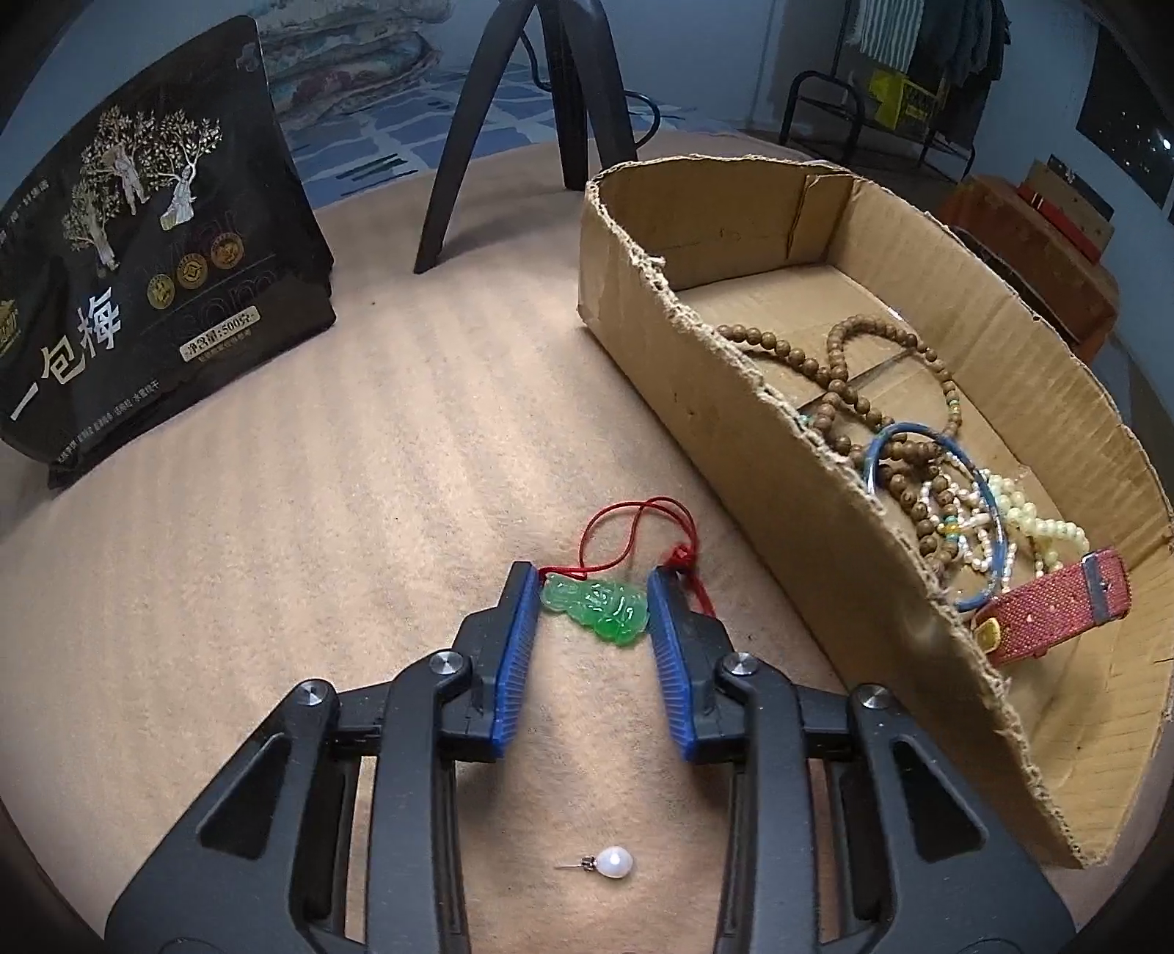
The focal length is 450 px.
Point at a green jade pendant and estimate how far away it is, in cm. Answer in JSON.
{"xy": [609, 607], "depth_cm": 11.8}
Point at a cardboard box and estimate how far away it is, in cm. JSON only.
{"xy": [690, 243], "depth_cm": 17.4}
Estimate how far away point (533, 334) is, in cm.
18.0
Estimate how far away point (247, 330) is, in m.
0.159
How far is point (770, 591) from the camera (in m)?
0.121
